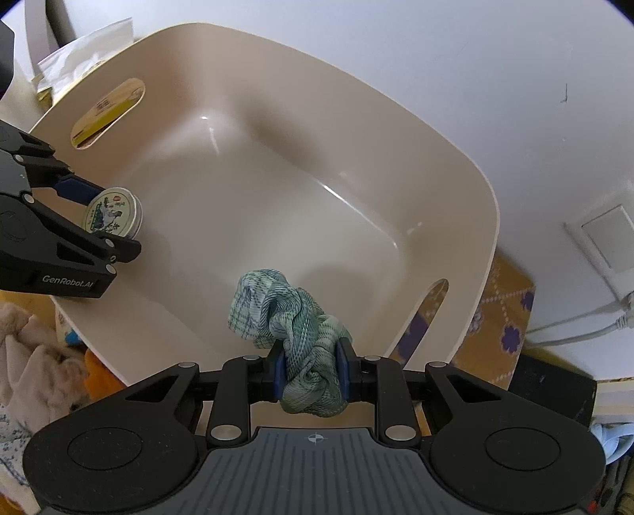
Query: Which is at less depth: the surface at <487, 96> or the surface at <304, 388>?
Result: the surface at <304, 388>
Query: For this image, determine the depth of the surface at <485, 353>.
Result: approx. 24.0 centimeters
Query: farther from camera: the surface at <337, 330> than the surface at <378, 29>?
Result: nope
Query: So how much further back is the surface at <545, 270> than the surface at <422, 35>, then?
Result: approx. 9.6 centimeters
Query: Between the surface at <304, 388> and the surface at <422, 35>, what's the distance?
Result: approx. 28.0 centimeters
